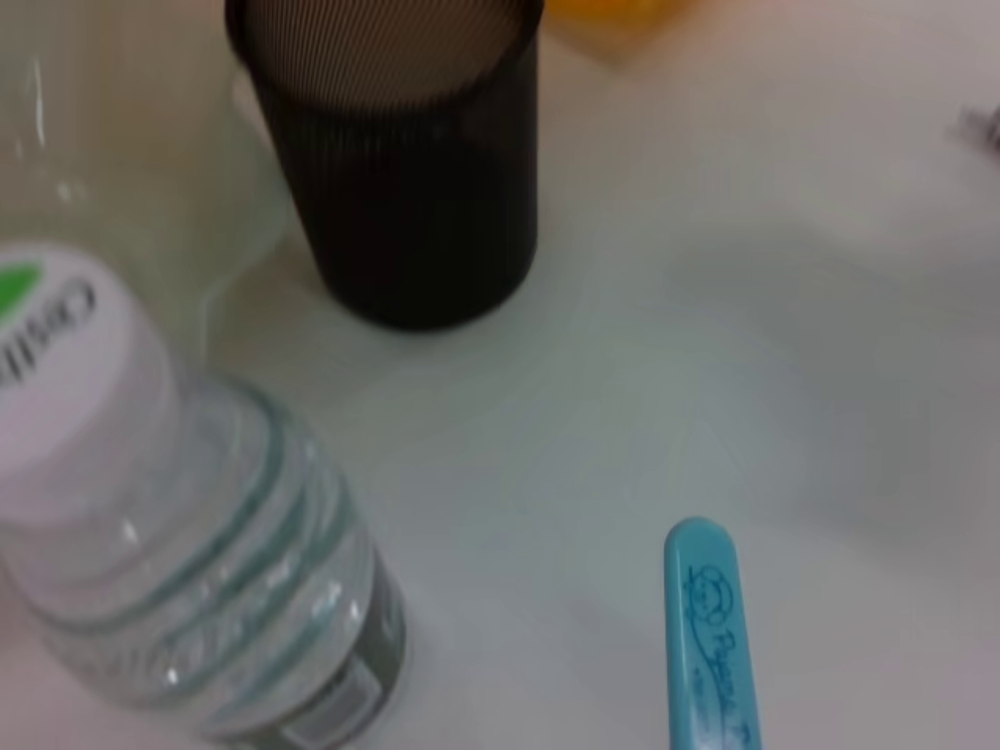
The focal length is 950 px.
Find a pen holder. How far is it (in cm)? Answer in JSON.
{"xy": [399, 174], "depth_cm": 25.3}
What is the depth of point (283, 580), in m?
0.160
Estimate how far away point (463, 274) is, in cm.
29.9
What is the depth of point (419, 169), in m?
0.252
